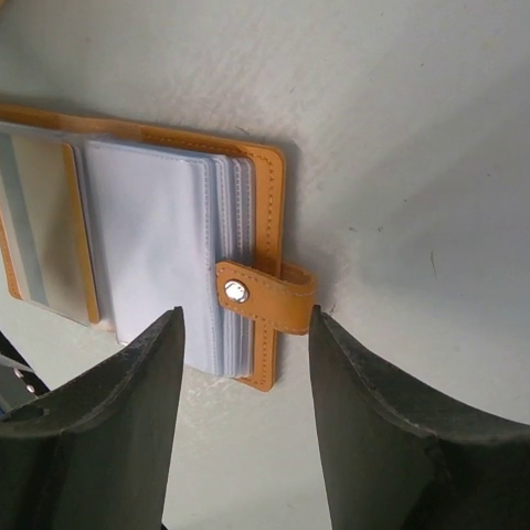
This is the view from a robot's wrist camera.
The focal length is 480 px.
Input: Is the wallet @ <137, 204> within a radius of 4.8 inches around the gripper fingertips?
(A) No (B) Yes
Output: B
